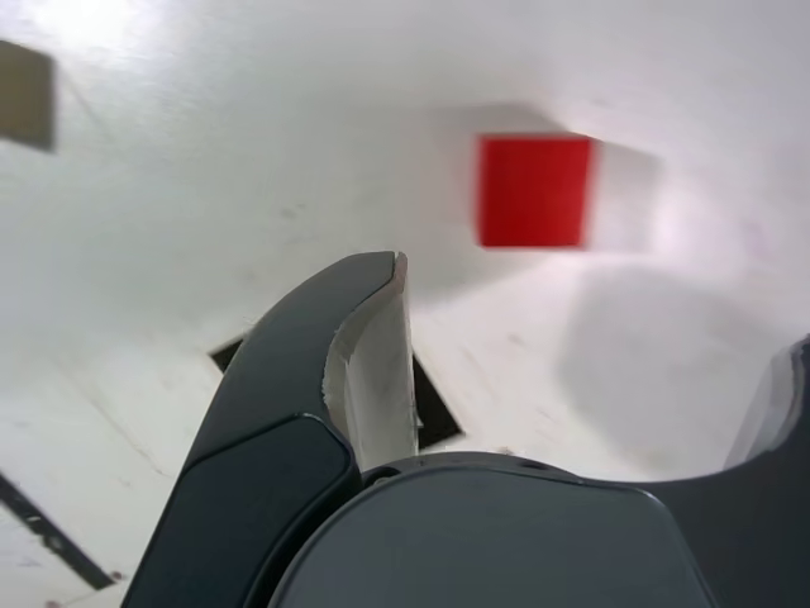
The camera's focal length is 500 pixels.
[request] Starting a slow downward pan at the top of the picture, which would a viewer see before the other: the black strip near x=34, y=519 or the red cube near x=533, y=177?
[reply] the red cube
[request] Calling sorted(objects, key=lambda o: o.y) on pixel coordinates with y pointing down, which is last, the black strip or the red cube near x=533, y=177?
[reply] the black strip
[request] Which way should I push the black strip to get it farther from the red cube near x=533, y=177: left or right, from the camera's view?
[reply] left
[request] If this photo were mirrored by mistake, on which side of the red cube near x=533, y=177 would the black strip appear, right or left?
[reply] right
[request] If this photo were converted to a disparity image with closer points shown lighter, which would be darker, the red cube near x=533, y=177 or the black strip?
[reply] the black strip
